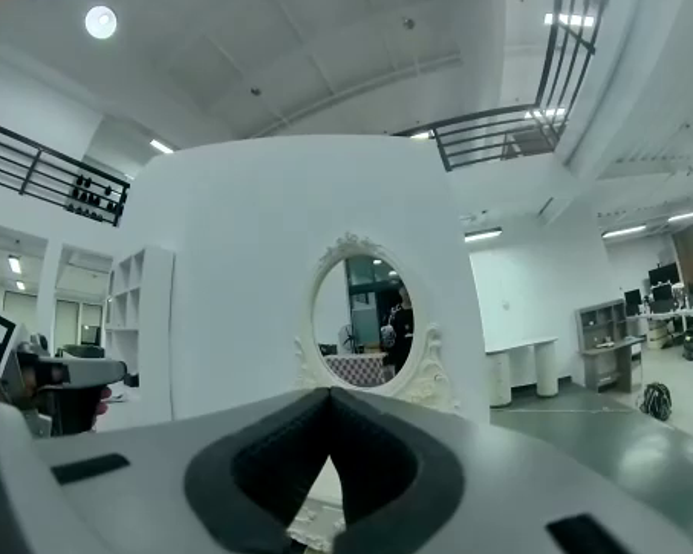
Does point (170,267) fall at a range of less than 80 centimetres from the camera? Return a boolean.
False
